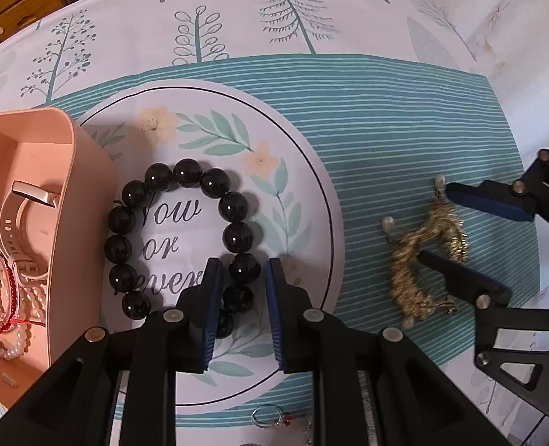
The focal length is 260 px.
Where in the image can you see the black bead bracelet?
(180, 244)

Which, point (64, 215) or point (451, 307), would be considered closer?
point (64, 215)

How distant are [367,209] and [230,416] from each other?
0.143 meters

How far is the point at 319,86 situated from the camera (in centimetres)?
15.3

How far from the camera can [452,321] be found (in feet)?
0.467

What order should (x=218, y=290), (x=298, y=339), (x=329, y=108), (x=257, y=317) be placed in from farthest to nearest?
(x=329, y=108) > (x=257, y=317) > (x=218, y=290) > (x=298, y=339)

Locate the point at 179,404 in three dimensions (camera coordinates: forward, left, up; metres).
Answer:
(0.117, 0.050, -0.107)

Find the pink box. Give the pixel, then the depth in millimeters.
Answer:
(69, 225), 88 millimeters

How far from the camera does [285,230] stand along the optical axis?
5.41 inches

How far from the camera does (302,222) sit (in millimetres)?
139

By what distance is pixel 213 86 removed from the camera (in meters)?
0.144

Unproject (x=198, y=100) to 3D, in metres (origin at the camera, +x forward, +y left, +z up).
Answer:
(0.142, 0.045, 0.074)

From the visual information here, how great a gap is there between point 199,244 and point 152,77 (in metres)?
0.115

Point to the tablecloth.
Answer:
(380, 118)

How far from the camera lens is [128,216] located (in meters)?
0.119

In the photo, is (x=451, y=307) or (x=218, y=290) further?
(x=451, y=307)

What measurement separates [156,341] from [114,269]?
0.067 m

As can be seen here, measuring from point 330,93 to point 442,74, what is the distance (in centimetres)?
12.7

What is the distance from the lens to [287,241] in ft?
0.449

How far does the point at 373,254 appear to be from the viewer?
14.1cm
